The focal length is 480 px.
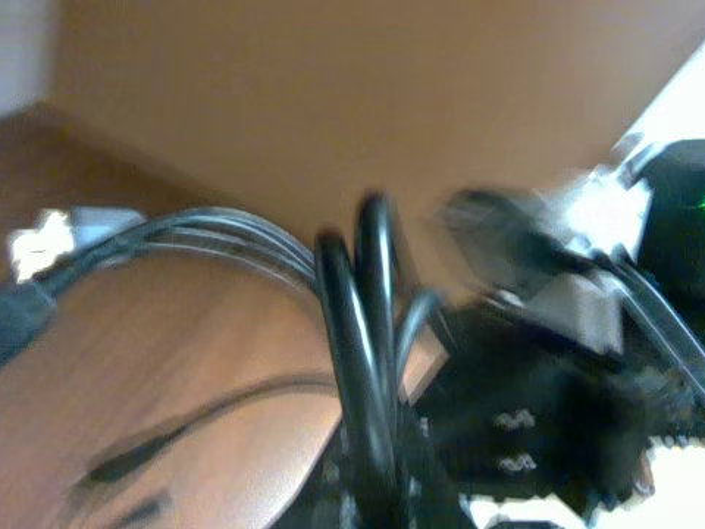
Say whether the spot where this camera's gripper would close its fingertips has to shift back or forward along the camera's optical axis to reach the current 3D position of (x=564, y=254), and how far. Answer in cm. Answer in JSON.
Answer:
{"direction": "forward", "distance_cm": 8.0}

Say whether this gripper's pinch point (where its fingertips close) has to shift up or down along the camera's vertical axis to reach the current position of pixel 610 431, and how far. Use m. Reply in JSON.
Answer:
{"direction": "down", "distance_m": 0.029}

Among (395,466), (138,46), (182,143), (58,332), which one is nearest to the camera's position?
(395,466)

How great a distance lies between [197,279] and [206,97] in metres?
0.307

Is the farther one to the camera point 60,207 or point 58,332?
point 60,207

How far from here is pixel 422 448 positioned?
2.96 inches

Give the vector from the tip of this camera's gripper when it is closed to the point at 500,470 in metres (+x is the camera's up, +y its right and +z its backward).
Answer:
(-0.048, 0.053, -0.090)

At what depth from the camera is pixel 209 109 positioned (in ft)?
2.598

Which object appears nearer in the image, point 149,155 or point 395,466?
point 395,466

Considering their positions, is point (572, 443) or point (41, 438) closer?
point (572, 443)

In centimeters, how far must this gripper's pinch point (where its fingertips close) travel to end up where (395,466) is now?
2.6

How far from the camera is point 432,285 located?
86.2cm

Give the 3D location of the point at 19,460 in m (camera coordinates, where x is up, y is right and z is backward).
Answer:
(-0.165, -0.279, -0.419)

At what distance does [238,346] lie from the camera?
61.9cm

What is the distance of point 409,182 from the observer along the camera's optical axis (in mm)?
792

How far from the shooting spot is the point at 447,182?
778 mm

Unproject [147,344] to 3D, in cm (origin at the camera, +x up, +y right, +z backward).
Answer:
(-9.2, -23.4, -56.3)

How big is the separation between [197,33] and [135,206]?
0.277 m

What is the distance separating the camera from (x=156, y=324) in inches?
23.25

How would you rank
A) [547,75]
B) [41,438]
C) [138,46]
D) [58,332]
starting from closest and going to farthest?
[41,438] < [58,332] < [547,75] < [138,46]

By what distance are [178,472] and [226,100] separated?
55.8cm

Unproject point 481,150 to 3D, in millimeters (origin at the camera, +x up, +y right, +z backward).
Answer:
(180, 204, -741)

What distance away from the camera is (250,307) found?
2.243 ft

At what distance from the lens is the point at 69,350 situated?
51.6 cm

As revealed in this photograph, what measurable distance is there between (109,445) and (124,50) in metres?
0.605

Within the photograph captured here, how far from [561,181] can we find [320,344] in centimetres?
45.7

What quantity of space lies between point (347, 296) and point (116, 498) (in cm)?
44.4
